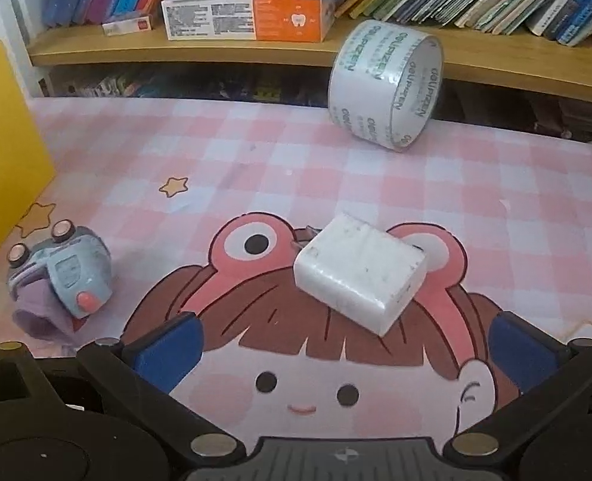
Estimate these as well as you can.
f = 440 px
(1) I'd like the distance from the camera to pixel 77,51. (in cm) Round it.
Solution: 39 cm
(2) Please tell me whether pixel 329,159 or pixel 84,129 is farther from the camera.
Solution: Pixel 84,129
(3) Pixel 106,181 or pixel 250,406: which one is nearer the camera?
Solution: Pixel 250,406
(4) How far off is pixel 31,89 from whoever took this picture (cm)? Round it.
Solution: 42 cm
(5) how far is pixel 106,181 from pixel 250,406 in real life
(in cm) Round it.
Solution: 20 cm
(6) how far away is pixel 3,61 from pixel 77,51
(in cm) Round it.
Solution: 17 cm
(7) Tell me the distance from the viewpoint to pixel 3,61. (in cm) Round it.
Solution: 23 cm
(8) Estimate how far pixel 31,89 lies from pixel 329,159 in the physical scene. (in cm) Round it.
Solution: 37 cm
